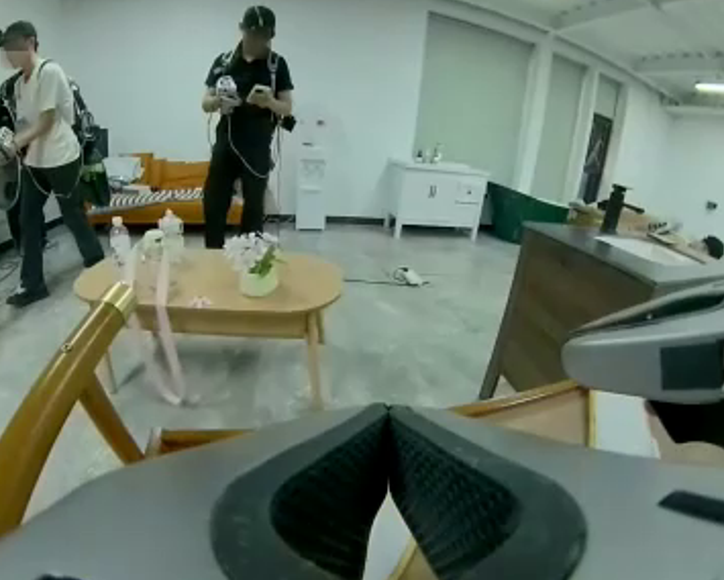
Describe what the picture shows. Beyond a gripper's dark jaws, two people wearing caps and carrying gear stand in a white-walled room with an oval wooden table holding flowers and bottles, an orange sofa, a white cabinet and a sink counter.
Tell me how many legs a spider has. A spider has eight legs.
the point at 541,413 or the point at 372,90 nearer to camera the point at 541,413
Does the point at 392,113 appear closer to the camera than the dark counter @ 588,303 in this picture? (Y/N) N
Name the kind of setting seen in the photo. A large indoor room
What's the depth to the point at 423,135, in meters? 3.12 m
